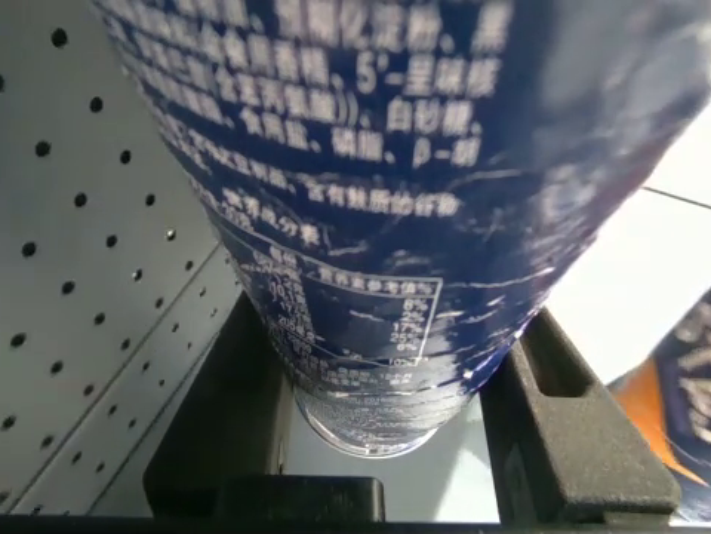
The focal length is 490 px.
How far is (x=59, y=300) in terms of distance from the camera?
0.174m

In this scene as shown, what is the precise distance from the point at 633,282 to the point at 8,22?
34.6cm

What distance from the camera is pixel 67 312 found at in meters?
0.179

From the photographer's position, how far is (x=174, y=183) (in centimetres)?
20.9

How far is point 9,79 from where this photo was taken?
0.131 m

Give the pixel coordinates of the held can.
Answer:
(372, 223)

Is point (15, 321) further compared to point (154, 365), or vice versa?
point (154, 365)

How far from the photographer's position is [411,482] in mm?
245

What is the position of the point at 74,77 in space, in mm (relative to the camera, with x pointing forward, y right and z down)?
(149, -88, -59)

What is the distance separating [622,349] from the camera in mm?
292

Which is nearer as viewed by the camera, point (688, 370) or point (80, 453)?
point (688, 370)

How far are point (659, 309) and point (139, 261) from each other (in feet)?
0.999

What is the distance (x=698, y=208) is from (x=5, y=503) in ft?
1.482

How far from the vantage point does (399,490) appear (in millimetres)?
243

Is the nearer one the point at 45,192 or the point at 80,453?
the point at 45,192

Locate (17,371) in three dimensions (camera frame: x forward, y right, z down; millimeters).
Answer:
(168, -121, 37)

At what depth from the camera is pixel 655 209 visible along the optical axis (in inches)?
14.26

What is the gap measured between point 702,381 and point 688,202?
0.270m
